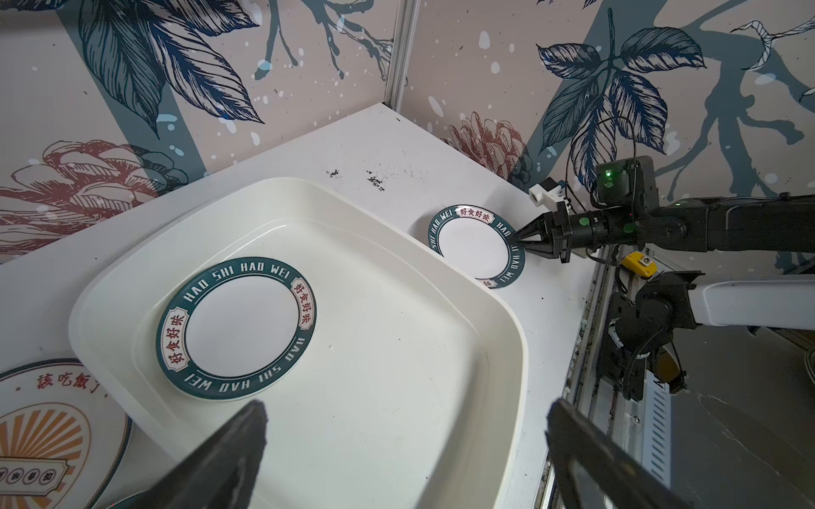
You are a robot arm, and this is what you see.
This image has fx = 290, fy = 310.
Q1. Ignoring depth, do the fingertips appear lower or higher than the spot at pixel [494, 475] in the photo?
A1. Higher

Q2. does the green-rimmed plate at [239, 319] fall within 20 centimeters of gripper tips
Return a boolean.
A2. False

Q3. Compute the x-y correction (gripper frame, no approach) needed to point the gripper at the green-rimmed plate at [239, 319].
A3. Left: 22.3 centimeters, down: 16.9 centimeters

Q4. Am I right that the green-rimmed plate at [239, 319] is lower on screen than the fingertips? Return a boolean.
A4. False

